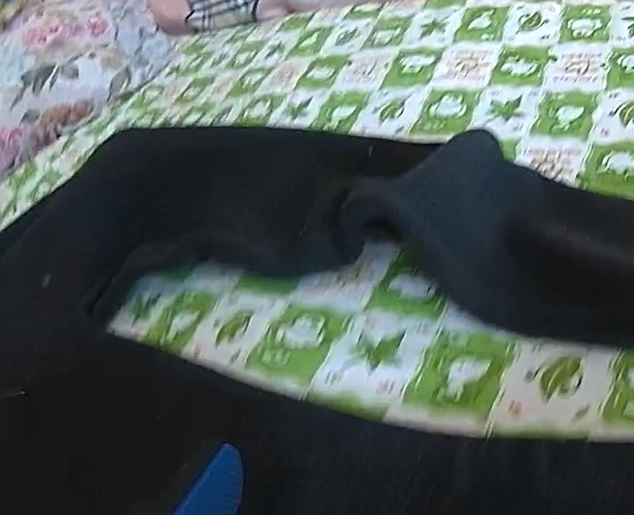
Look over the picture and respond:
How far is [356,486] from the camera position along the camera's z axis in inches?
7.21

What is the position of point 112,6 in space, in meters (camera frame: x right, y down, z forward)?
(-0.304, -0.345, 0.649)

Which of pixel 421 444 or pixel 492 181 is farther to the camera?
pixel 492 181

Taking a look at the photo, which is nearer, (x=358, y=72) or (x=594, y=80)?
(x=594, y=80)

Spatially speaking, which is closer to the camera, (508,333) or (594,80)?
(508,333)

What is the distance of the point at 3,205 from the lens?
46.7 cm

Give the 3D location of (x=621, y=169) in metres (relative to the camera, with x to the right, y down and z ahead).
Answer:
(0.174, -0.055, 0.270)

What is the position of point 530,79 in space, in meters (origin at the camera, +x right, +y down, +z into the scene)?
(0.144, -0.128, 0.338)

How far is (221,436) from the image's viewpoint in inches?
8.57

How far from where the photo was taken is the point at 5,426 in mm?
254

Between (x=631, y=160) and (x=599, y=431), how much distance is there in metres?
0.179

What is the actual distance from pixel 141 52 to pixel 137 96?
0.392 feet

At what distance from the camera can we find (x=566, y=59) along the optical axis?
0.336m

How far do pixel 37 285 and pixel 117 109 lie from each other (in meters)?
0.245

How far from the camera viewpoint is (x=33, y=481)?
0.735 feet

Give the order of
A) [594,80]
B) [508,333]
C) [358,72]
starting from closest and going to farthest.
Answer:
[508,333]
[594,80]
[358,72]

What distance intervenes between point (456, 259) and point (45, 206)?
0.298m

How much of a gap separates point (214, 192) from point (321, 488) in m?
0.215

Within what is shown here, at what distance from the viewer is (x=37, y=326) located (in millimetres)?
304

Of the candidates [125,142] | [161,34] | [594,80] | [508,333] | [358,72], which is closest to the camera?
[508,333]

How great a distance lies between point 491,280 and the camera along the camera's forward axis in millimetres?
241

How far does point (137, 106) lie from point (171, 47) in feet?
0.383

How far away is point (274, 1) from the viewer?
0.533 meters
